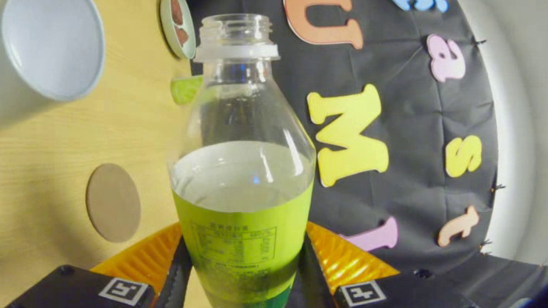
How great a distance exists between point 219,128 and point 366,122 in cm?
80.9

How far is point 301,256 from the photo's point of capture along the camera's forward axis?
127mm

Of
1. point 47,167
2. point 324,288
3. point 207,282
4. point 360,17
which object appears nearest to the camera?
point 324,288

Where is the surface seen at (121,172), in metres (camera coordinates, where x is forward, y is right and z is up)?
(0.308, -0.212, -0.037)

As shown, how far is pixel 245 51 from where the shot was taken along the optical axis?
0.09 metres

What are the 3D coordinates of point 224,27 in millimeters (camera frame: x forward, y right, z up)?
(85, -18, 56)

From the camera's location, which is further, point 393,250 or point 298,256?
point 393,250

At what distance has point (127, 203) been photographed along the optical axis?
1.004 feet

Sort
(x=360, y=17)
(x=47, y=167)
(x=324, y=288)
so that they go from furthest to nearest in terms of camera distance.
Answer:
(x=360, y=17) → (x=47, y=167) → (x=324, y=288)

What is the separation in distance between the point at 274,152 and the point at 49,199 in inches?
8.64

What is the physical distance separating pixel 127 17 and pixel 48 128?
13.46 inches

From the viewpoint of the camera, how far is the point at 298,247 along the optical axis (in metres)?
0.12

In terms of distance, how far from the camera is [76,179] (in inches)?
8.07

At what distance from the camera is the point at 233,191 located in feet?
0.29

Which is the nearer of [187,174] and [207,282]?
[187,174]

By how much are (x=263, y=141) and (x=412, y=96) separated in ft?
3.06

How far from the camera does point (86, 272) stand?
0.07m

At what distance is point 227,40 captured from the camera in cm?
8.6

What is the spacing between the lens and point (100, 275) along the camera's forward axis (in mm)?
67

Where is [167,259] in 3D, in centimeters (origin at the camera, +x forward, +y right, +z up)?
(9.9, -4.7, -5.8)

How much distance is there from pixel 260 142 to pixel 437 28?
1192 mm

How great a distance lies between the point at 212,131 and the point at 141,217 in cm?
32.3

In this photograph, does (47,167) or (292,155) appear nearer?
(292,155)
